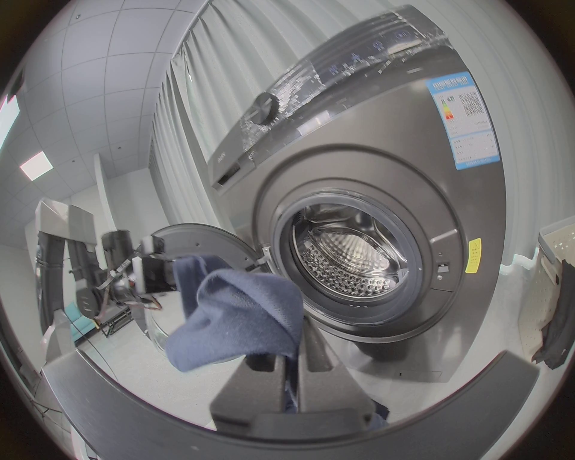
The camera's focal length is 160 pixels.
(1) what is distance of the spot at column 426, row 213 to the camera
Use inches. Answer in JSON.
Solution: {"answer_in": 6}
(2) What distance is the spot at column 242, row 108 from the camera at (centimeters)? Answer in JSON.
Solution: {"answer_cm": 87}
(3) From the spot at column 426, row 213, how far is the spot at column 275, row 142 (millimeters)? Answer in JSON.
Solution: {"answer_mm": 262}
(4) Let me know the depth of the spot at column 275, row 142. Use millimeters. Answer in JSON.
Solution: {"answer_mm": 253}
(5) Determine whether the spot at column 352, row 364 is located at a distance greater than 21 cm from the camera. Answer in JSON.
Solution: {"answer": true}
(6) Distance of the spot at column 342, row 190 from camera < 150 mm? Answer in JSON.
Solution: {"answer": false}
